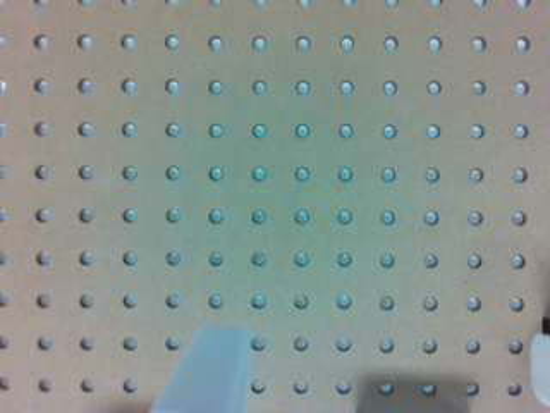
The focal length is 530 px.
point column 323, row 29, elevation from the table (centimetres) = 0.0
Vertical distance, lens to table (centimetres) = 31.1
